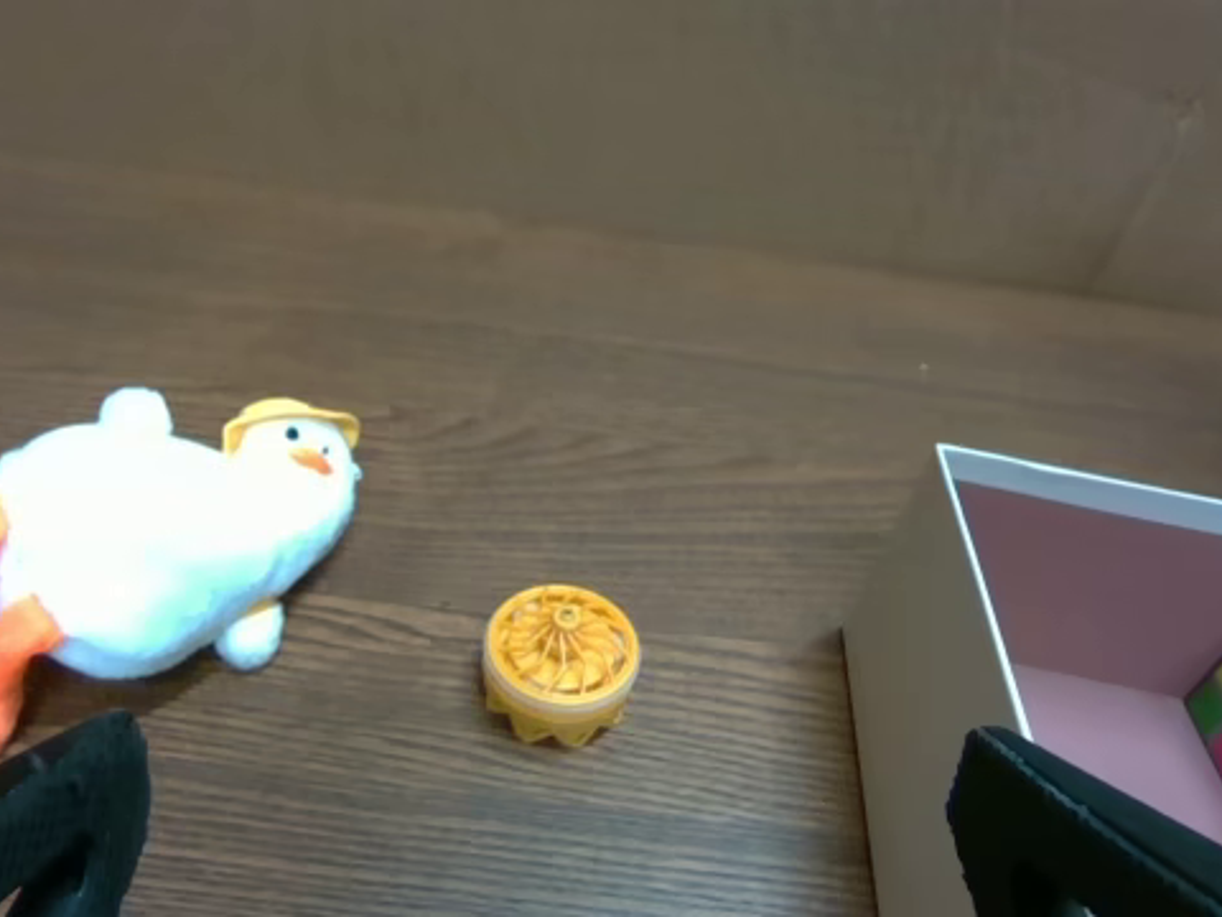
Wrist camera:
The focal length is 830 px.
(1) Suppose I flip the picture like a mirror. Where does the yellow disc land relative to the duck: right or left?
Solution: left
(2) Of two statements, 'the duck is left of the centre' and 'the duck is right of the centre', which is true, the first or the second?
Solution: the first
